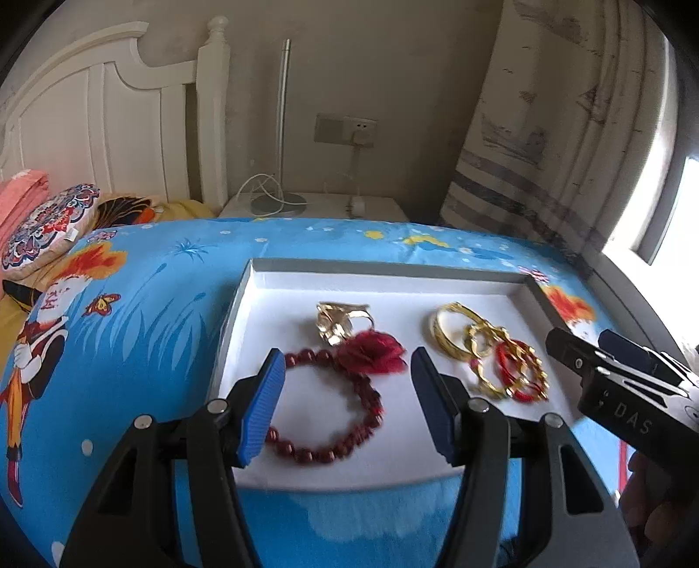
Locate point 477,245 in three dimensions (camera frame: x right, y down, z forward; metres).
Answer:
(0.184, -0.060, 0.350)

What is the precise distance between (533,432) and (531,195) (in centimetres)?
62.0

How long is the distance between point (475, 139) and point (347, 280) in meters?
0.53

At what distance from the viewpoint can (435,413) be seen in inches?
3.22

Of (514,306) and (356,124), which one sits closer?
(514,306)

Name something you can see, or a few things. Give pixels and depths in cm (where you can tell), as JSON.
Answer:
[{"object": "shallow white tray", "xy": [254, 284], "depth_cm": 21.7}, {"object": "blue cartoon bedsheet", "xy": [153, 284], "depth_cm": 20.7}, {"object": "dark red bead bracelet", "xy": [332, 452]}]

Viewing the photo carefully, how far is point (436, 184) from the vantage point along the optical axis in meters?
0.82

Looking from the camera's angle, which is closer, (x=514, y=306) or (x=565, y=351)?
(x=565, y=351)

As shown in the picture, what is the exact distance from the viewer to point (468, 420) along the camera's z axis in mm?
69

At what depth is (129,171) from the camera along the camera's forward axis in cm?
58.2

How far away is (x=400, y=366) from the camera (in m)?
0.17

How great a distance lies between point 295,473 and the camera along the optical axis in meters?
0.12

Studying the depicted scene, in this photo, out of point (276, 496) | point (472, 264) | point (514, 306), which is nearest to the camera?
point (276, 496)

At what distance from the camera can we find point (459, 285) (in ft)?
0.82

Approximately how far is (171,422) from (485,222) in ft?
2.06

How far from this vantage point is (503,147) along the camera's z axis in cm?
45.2

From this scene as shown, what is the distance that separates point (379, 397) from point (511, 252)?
0.33 m

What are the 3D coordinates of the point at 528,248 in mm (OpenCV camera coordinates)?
(311, -68, 386)
